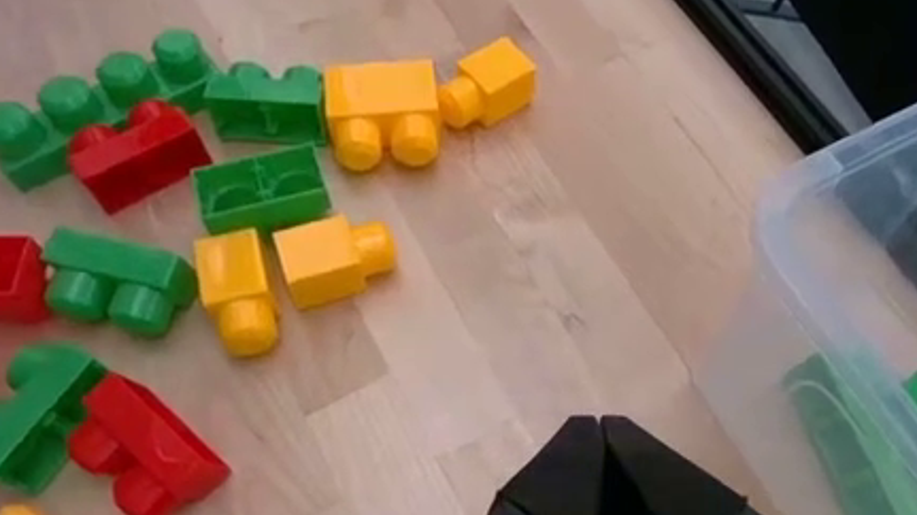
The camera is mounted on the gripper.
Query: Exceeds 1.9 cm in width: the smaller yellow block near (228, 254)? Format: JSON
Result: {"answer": true}
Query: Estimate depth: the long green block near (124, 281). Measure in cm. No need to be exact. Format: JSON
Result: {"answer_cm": 33}
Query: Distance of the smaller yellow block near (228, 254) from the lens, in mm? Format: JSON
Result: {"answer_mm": 340}
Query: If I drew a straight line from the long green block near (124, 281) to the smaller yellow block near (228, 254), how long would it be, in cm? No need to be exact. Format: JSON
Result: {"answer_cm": 5}
